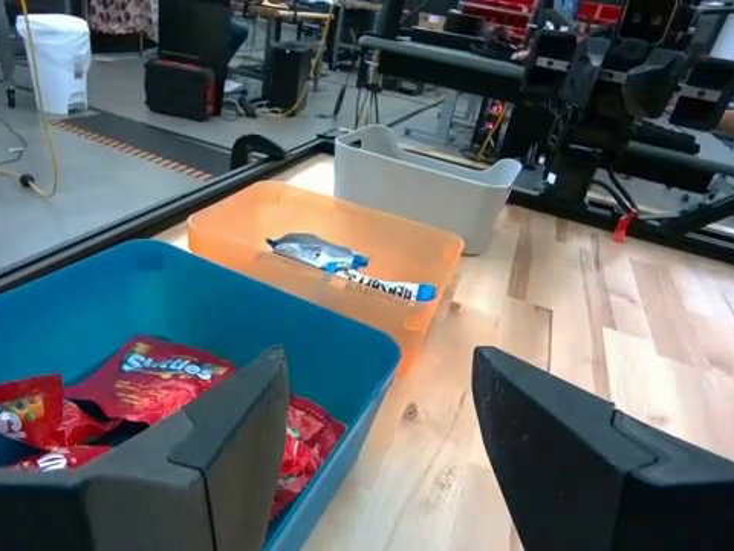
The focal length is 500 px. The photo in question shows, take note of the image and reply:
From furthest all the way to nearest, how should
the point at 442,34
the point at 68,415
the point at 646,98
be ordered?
the point at 442,34 → the point at 646,98 → the point at 68,415

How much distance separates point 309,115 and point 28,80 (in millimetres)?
2215

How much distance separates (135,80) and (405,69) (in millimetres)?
4330

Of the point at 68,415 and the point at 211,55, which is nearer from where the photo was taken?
the point at 68,415

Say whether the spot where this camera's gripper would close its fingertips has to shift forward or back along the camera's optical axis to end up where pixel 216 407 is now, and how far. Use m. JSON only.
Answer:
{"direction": "back", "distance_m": 0.036}

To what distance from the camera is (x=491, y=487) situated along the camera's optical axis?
273mm

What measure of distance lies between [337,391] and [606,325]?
0.954ft

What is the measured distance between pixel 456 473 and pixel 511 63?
3.192ft

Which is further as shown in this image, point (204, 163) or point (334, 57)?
point (334, 57)

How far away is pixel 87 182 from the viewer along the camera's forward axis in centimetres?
250.5

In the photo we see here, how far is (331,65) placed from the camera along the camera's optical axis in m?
5.136

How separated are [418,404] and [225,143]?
11.441 ft

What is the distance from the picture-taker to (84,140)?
306.1 cm

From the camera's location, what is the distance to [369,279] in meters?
0.377

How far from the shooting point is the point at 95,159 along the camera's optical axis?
2.794 metres

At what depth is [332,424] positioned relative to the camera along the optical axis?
267 millimetres

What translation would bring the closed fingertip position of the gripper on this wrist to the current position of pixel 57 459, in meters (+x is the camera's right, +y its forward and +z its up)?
(-0.137, 0.093, -0.059)

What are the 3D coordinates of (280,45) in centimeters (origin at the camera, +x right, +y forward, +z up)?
(-71.5, 403.1, 188.7)

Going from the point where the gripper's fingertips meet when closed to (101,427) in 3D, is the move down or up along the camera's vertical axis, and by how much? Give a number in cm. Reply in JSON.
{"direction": "down", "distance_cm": 5.3}

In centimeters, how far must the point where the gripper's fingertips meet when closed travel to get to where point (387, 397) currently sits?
21.9

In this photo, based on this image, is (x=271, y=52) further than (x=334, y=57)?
No

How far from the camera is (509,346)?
397 millimetres

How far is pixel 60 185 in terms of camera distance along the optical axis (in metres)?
2.430

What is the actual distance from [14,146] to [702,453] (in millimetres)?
3504

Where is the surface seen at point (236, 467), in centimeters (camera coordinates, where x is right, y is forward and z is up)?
(-1.8, 6.7, -2.7)

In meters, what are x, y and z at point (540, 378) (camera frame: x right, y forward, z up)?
(0.030, 0.089, -0.018)

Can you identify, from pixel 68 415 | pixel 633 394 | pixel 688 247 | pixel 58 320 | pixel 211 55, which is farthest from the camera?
pixel 211 55
